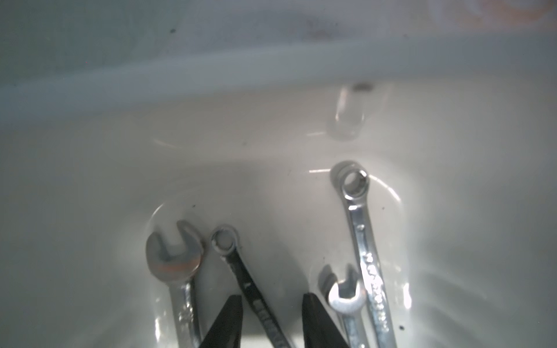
Is the pointing axis of your fingers within 2.2 cm of the broad open-ended wrench at 173,256? Answer in JSON.
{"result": false}
Find the depth of the broad open-ended wrench at 173,256. (Unit: cm) Answer in JSON.
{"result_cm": 9.1}
how much do i slide the jaws over and up or down so they're lined up on the small wrench at 344,297
(Unit: cm) Answer in JSON. Positive means left and down.
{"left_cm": -3.5, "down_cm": 0.1}
Please tell me how far I should go up or down in the tool frame to center on the dark slim wrench at 241,280. (Unit: cm) Answer in JSON. Use signs: + is down.
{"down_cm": -0.8}
Estimate the distance between the camera and the small wrench at 344,297. (Unit: cm) Answer in JSON.
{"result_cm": 9.5}
How far does the dark slim wrench at 241,280 lie from the point of view of this shot, in cm? Answer in JSON.
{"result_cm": 9.3}
